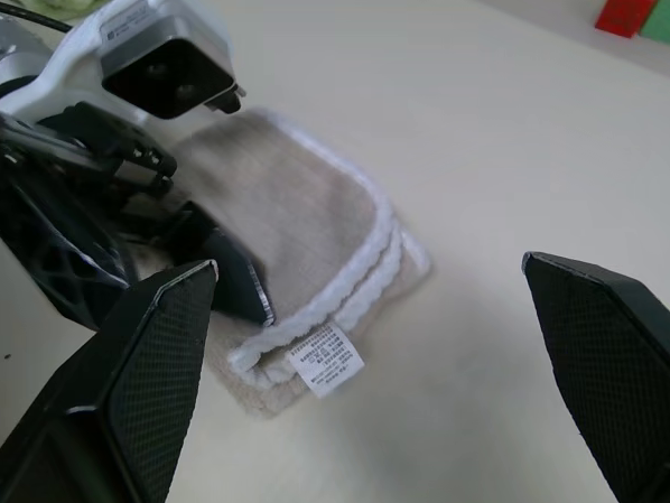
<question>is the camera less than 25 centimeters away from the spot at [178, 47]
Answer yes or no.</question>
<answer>Yes</answer>
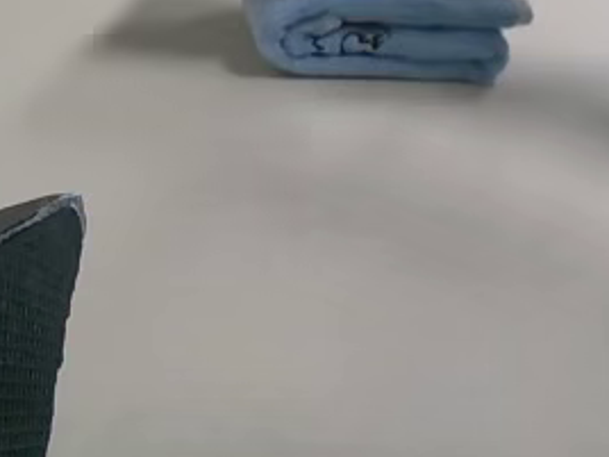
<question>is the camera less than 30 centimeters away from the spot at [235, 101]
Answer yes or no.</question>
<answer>No</answer>
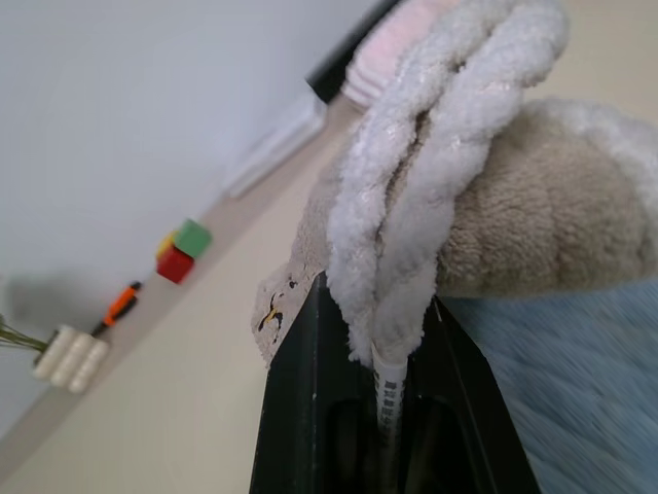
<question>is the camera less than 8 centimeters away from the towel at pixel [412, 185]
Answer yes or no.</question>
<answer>Yes</answer>
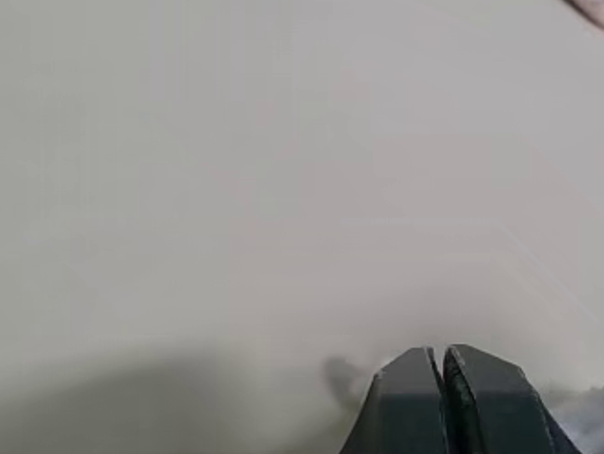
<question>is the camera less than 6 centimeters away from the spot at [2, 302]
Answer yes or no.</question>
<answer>No</answer>
